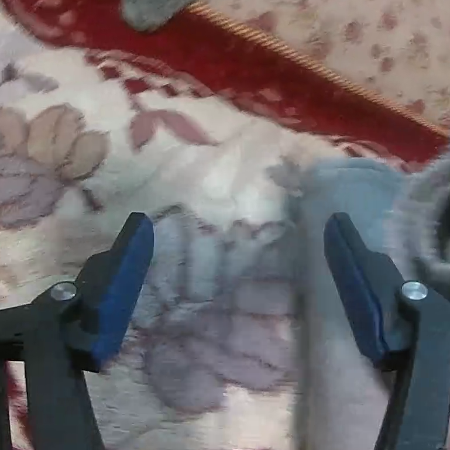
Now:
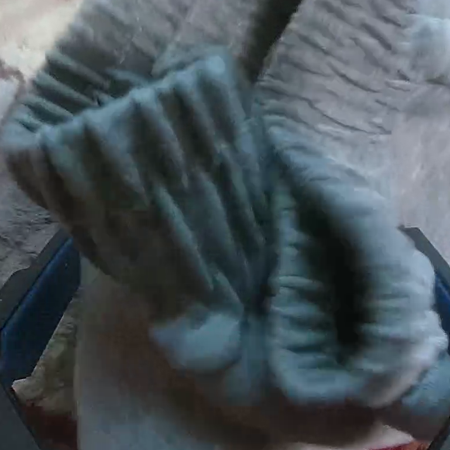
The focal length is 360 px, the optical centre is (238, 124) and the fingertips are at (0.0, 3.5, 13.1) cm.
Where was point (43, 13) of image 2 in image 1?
[211, 165]
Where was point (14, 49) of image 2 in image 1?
[202, 205]
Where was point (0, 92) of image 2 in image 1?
[209, 247]
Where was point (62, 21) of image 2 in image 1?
[231, 173]
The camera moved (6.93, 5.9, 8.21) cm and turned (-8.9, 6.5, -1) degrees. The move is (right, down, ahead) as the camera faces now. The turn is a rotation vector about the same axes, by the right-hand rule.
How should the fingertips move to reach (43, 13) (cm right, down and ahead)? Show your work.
Same point in image 1: (211, 165)
Lens distortion: too large to triangulate
Estimated depth ≈ 19.6 cm
Right of the camera ≈ -12.4 cm
Down from the camera ≈ -7.1 cm
Offset = (right, down, depth) - fingertips = (-12.4, -7.1, 19.6) - (0.0, 3.5, 13.1) = (-12.4, -10.6, 6.5) cm
Would the fingertips close on that exact spot? no
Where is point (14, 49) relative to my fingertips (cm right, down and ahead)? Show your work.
Same point in image 1: (202, 205)
Lens distortion: too large to triangulate
Estimated depth ≈ 16.7 cm
Right of the camera ≈ -12.4 cm
Down from the camera ≈ -4.2 cm
Offset = (right, down, depth) - fingertips = (-12.4, -4.2, 16.7) - (0.0, 3.5, 13.1) = (-12.4, -7.7, 3.6) cm
Would the fingertips close on that exact spot? no
